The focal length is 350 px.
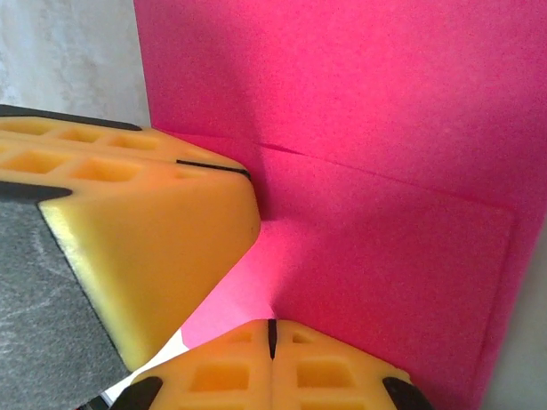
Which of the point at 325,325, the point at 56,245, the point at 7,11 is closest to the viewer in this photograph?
the point at 56,245

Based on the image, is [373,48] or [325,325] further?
[325,325]

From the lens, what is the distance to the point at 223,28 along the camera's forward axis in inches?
2.83

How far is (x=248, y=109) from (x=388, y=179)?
0.033m

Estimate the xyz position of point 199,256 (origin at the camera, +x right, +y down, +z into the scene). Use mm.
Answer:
(-14, 10, 67)

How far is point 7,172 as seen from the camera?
0.056m

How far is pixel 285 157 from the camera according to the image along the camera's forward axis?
0.071m

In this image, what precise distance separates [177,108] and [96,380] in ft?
0.208

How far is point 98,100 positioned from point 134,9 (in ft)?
0.138

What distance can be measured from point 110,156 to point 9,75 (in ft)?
0.533

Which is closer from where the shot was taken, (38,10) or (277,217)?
(277,217)

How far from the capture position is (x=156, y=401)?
0.185ft

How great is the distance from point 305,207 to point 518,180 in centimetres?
3.7

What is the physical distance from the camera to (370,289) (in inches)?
2.63

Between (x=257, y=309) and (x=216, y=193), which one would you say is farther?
(x=257, y=309)

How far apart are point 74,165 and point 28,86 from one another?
0.139m

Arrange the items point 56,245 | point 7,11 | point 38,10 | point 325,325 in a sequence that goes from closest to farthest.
point 56,245, point 325,325, point 38,10, point 7,11

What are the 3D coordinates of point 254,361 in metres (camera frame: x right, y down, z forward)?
(-0.004, 0.031, 0.069)

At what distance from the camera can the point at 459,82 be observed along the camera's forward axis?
0.157ft

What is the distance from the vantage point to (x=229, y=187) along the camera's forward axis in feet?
0.230

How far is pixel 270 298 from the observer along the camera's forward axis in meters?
0.088

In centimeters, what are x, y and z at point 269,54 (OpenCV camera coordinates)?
(-0.1, -2.9, 6.7)

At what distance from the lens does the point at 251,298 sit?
0.093 meters
